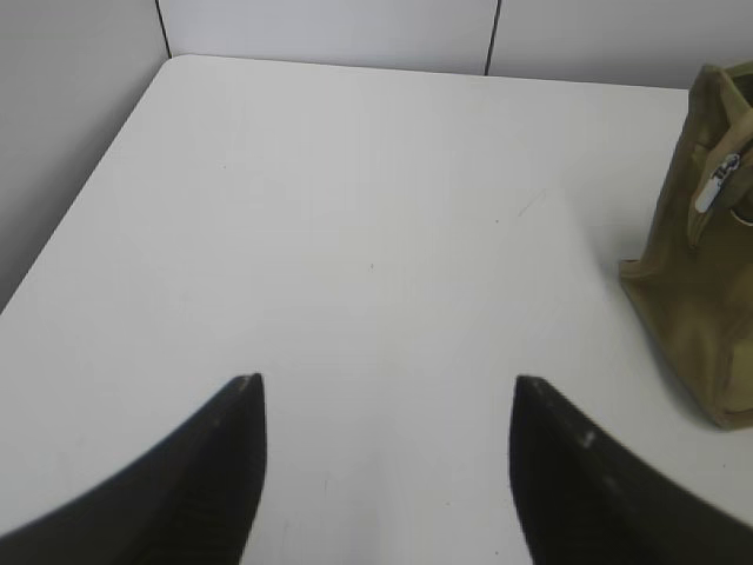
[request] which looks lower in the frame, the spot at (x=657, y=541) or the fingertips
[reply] the spot at (x=657, y=541)
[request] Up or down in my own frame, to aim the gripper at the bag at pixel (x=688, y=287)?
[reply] down
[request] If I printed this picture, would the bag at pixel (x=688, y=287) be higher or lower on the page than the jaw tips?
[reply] higher
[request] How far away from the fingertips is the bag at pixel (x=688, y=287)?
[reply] approx. 36.5 cm
